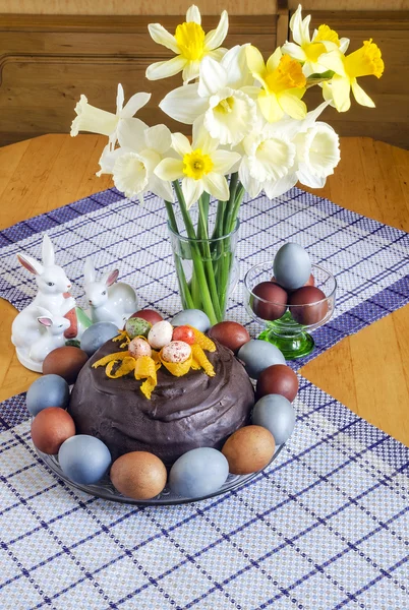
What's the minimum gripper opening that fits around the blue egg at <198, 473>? Something like 0.04m.
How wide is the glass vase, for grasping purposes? Best guess: 0.07m.
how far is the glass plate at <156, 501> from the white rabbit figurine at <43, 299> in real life The distance is about 0.30m.
